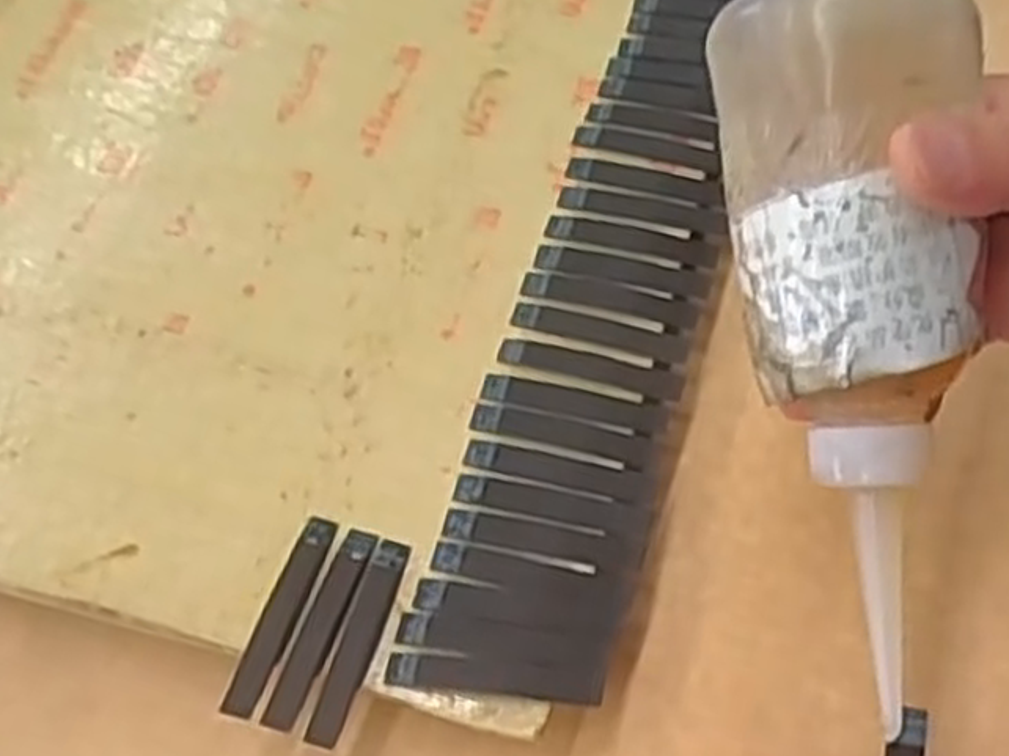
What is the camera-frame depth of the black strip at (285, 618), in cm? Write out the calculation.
Opposite edges: (326, 520), (232, 718)
Real size parallel to the image plane ≈ 6.2 cm
Apparent size = √((326 - 232)² + (718 - 520)²) = 219 px
Focal length ≈ 1180 px
Distance = focal length × real size / apparent size = 1180 × 6.2 / 219 = 33.4 cm
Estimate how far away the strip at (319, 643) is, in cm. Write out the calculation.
Opposite edges: (361, 533), (275, 730)
Real size parallel to the image plane ≈ 6.0 cm
Apparent size = √((361 - 275)² + (730 - 533)²) = 215 px
Distance = focal length × real size / apparent size = 1180 × 6.0 / 215 = 32.9 cm
